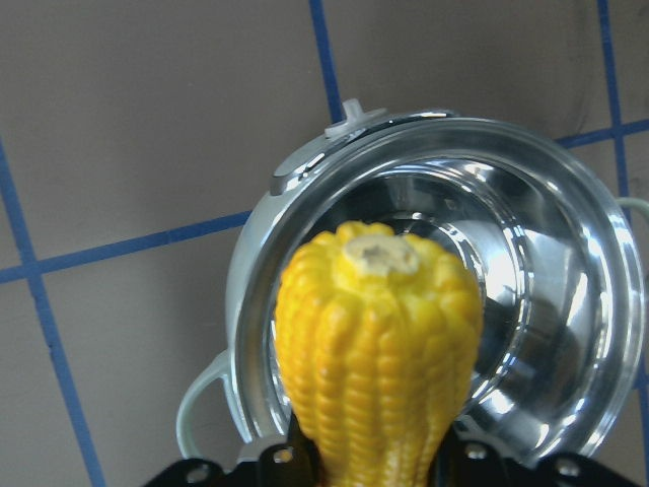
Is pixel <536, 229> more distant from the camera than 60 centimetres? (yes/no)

no

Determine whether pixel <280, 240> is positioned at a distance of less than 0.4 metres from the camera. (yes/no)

yes

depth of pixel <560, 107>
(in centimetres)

roughly 39.1 centimetres

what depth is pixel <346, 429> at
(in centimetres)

roughly 10.8 centimetres

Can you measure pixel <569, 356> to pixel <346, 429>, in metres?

roughly 0.249 metres

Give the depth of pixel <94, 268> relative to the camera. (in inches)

roughly 13.4 inches

